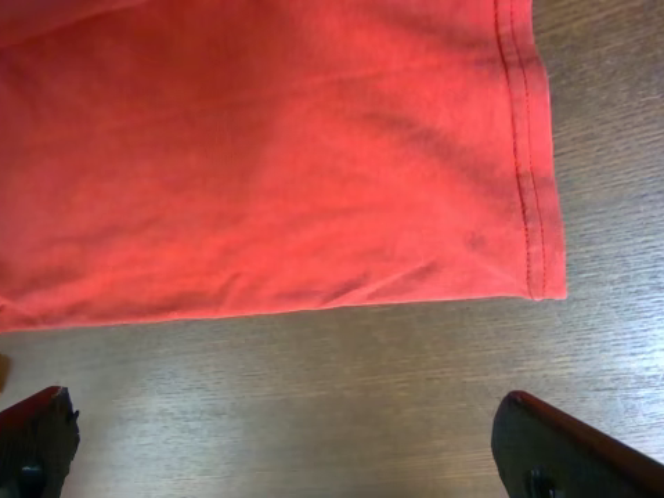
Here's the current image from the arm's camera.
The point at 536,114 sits 20.5 centimetres from the camera.
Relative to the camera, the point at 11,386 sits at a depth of 32.6 centimetres.
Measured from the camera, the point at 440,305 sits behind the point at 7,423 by 17.0 centimetres.
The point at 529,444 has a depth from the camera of 8.7 centimetres.
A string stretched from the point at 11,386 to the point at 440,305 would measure 32.9 centimetres.
